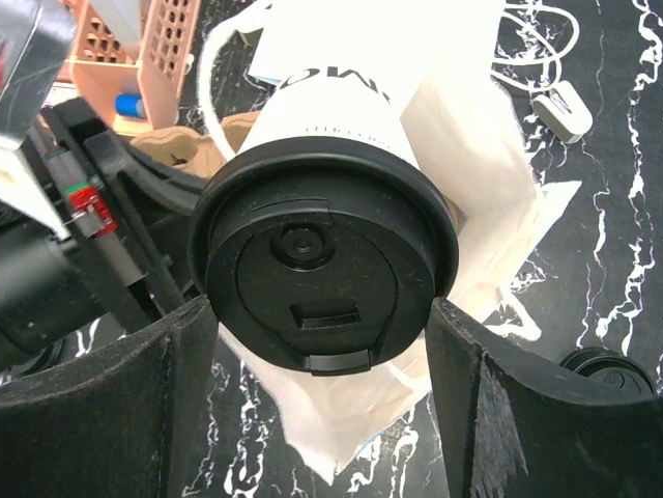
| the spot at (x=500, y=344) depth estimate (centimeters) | 10.0 |
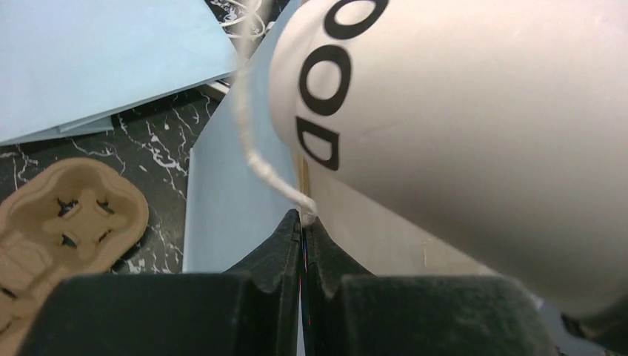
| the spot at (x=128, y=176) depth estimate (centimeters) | 36.6 |
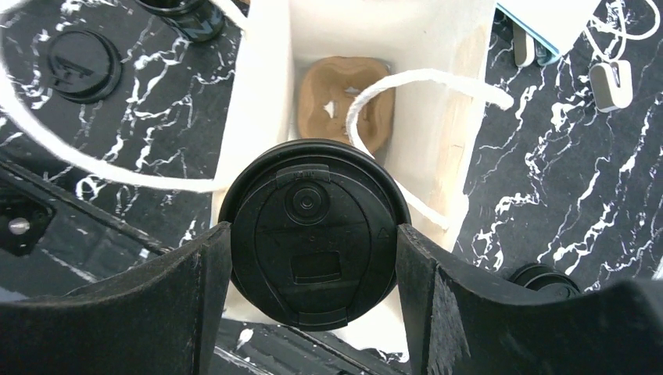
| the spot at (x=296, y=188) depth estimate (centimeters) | 13.9 |
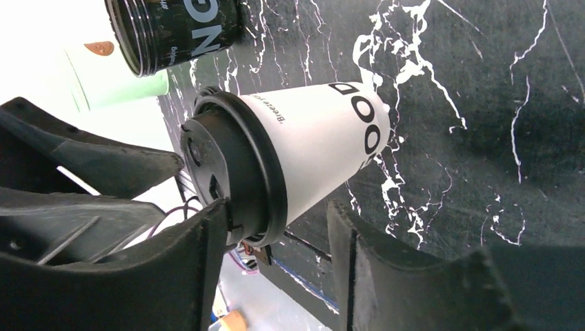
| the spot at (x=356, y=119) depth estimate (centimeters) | 18.5 |
